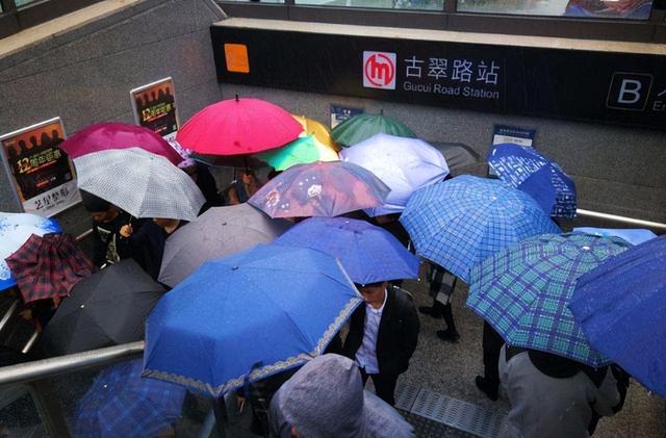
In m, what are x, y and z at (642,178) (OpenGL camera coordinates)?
(3.53, 0.46, -6.17)

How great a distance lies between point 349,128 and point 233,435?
3.86 meters

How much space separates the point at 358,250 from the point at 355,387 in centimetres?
167

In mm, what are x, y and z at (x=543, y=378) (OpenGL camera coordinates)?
(1204, -909, -3094)

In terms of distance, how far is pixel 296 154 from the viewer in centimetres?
559

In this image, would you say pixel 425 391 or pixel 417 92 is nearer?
pixel 425 391

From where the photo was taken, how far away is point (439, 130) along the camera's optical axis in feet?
22.9

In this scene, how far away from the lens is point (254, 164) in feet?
20.4

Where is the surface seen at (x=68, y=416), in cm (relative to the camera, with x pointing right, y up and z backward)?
(-127, -95, -260)

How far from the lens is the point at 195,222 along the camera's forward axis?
4.34 metres

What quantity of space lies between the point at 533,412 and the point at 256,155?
385 cm

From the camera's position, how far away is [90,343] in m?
3.33

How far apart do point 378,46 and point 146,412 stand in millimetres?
5232

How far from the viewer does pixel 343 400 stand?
7.00 feet

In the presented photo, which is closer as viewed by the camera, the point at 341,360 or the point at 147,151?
the point at 341,360

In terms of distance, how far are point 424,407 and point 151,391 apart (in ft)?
7.16

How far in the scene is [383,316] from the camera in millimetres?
3664

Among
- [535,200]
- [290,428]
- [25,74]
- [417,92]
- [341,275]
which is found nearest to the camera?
[290,428]

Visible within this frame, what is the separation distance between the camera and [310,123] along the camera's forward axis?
21.0 feet

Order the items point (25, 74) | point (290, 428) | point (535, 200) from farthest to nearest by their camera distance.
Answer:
point (25, 74)
point (535, 200)
point (290, 428)

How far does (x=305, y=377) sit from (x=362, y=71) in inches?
218

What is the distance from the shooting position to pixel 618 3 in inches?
245

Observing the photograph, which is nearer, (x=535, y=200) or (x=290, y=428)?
(x=290, y=428)
